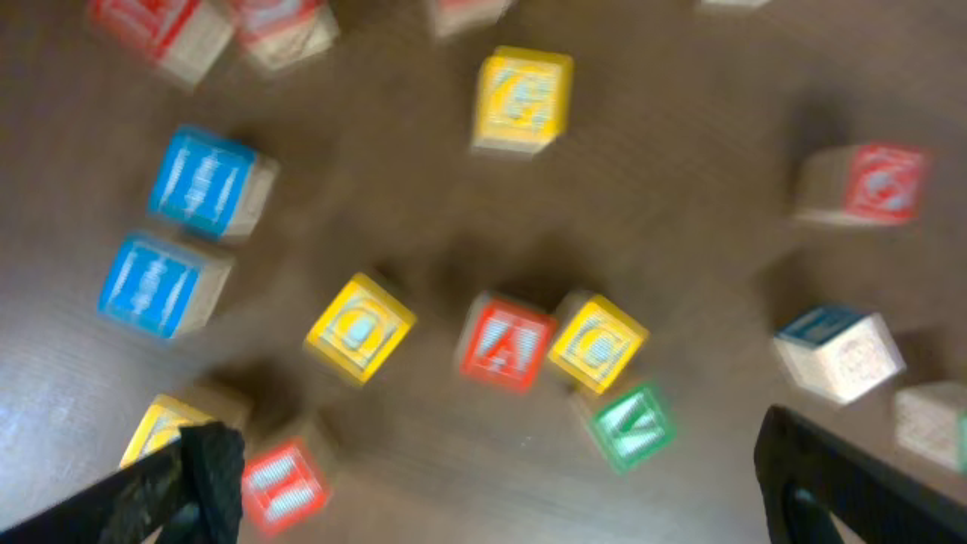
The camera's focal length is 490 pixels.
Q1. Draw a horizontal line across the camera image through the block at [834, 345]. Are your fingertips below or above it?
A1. below

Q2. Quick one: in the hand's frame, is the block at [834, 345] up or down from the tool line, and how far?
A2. down: 5.1 centimeters

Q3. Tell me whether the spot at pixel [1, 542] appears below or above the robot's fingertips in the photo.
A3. below

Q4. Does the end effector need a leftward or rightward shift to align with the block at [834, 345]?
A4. right

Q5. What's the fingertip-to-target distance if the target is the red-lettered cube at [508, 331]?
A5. approximately 10.6 centimeters

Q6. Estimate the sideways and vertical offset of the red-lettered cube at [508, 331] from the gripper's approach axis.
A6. right: 1.1 centimeters and down: 3.7 centimeters

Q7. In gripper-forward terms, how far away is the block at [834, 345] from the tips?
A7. approximately 10.8 centimeters

